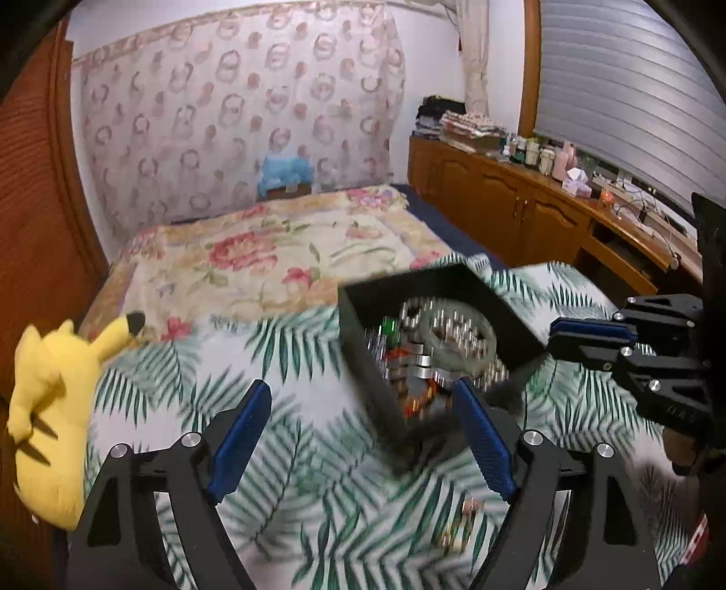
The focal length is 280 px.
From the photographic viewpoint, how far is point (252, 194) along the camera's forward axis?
5.724 feet

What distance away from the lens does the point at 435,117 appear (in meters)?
1.609

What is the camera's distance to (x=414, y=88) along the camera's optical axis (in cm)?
160.5

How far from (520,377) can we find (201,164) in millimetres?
2008

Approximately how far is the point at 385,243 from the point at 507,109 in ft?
5.042

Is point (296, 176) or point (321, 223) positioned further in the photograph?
point (296, 176)

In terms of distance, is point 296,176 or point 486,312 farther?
point 296,176

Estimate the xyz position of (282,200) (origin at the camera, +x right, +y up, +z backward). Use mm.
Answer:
(-387, 519, -1227)

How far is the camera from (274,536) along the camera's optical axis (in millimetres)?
128

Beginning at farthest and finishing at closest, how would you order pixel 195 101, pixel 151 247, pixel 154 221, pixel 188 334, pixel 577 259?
pixel 154 221
pixel 195 101
pixel 577 259
pixel 151 247
pixel 188 334

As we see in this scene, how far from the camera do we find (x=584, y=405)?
0.195 meters

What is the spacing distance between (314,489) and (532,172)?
1.699 meters

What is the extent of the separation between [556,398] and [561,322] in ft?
0.388

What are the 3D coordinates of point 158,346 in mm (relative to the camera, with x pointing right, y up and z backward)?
(-216, -39, -236)

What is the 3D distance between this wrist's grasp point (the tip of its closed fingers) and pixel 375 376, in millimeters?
45

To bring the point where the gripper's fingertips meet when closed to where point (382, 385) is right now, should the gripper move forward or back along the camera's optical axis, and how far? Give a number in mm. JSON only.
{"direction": "forward", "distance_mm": 33}

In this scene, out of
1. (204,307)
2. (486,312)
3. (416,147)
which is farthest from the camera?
(416,147)

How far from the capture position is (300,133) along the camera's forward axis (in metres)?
1.608

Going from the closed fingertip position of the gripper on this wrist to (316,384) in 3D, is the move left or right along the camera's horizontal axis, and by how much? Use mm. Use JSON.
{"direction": "left", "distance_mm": 38}

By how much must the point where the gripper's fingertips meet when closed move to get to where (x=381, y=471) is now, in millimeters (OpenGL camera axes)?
(13, -77, -38)

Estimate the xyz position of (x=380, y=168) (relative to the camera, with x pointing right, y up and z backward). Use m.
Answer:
(0.130, 1.073, -1.933)

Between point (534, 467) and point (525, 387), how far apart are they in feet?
0.620

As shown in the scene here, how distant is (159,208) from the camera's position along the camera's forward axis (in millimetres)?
1475

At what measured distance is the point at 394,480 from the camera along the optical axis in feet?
0.536

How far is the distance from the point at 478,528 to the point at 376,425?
0.363 feet

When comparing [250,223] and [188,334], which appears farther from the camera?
[250,223]

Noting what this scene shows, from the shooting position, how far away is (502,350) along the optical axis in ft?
0.740
